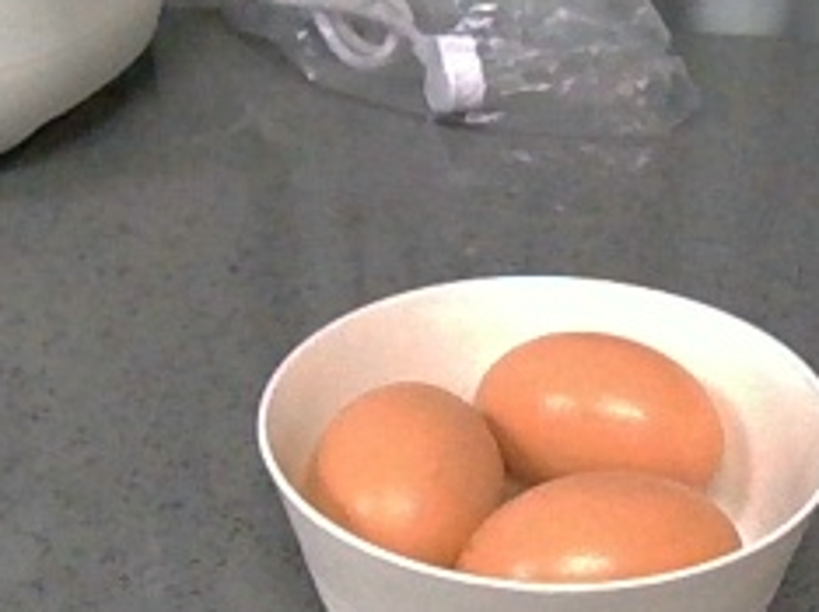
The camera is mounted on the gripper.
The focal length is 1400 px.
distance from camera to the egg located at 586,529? The range from the camera to the egg located at 586,529 is 25.6cm.
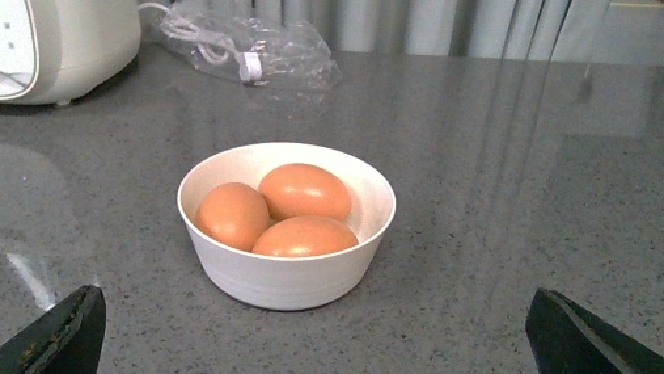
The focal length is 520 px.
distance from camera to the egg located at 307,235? The range from the camera to the egg located at 307,235 is 25.7cm.
